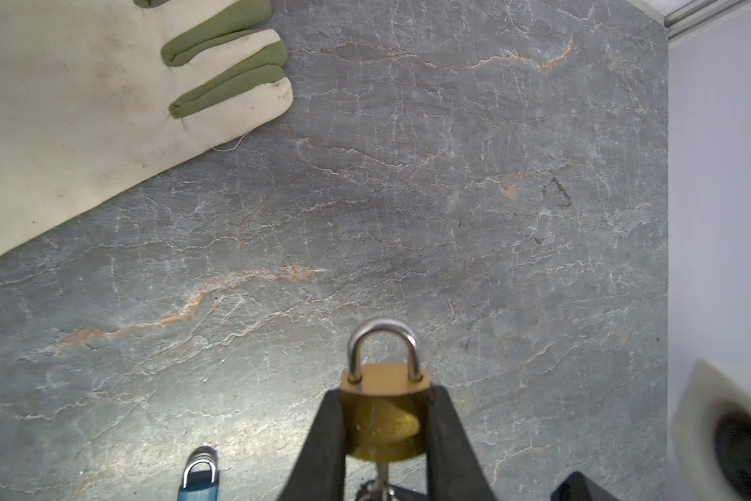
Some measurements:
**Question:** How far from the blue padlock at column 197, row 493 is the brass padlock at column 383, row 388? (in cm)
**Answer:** Roughly 22.1 cm in a straight line.

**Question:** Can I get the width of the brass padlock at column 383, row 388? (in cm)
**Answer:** It's about 2.4 cm across.

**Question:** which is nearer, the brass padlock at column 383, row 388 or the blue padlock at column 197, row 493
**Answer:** I'd say the brass padlock.

